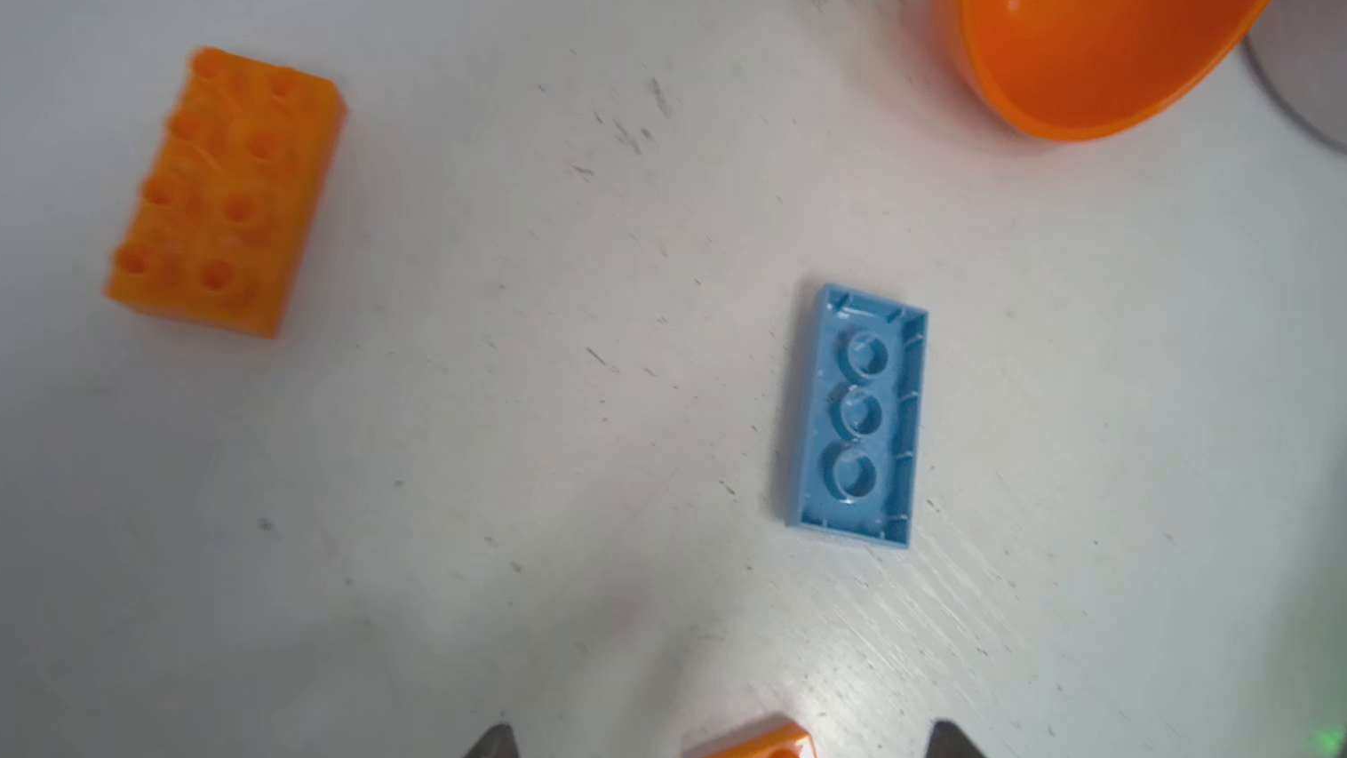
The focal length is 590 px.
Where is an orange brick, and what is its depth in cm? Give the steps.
Pixel: (211, 251)
Edge pixels: (188, 320), (265, 64)
Size in pixels = √((265 - 188)² + (320 - 64)²) = 267 px
Physical size ≈ 6.2 cm
Depth = focal length × physical size / size in pixels = 590 × 6.2 / 267 = 13.7 cm
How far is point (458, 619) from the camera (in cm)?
14.1
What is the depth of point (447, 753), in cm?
13.5
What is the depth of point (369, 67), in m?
0.163
